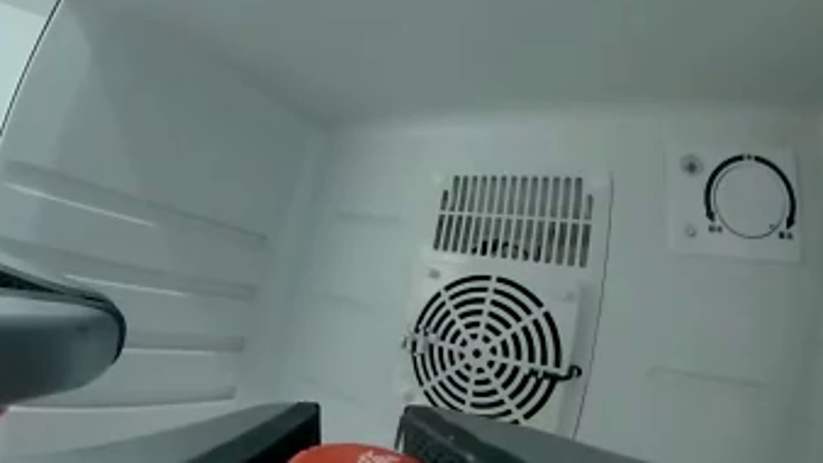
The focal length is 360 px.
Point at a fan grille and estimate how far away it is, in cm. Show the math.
Position in the image: (485, 344)
Edges: (432, 295), (539, 409)
Apparent span = sqrt((539 - 432)^2 + (409 - 295)^2) = 156 px
True span: about 8.3 cm
Depth = focal length * true span / apparent span = 360 * 8.3 / 156 = 19.2 cm
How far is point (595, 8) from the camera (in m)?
0.11
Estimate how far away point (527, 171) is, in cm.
19.8
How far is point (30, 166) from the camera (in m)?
0.16
